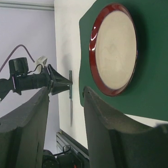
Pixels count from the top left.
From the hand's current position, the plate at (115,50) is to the right.
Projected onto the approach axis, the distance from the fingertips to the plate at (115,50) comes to 195 millimeters.
